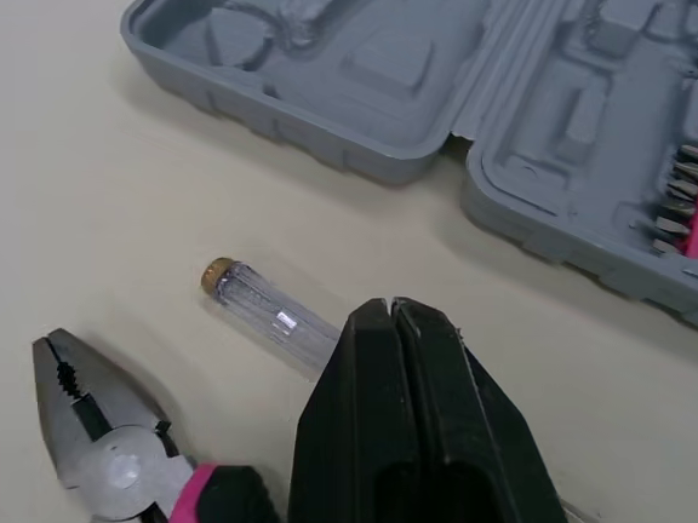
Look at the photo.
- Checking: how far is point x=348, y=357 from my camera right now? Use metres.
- About 0.07 meters from the camera.
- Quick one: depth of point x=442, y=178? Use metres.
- 0.16 meters from the camera.
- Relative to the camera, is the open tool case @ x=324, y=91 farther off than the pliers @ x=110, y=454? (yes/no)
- yes
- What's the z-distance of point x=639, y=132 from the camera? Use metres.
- It's 0.17 meters away.
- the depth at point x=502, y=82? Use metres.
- It's roughly 0.17 meters from the lens.
